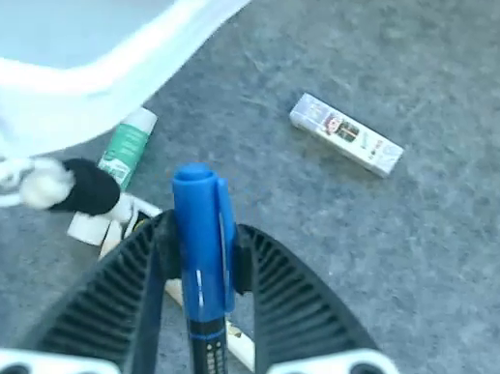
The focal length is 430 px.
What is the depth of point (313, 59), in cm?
25.4
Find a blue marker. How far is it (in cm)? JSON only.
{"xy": [204, 216], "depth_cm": 11.9}
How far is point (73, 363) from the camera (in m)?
0.073
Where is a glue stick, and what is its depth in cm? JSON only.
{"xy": [122, 154], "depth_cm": 24.0}
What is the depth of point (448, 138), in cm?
22.9
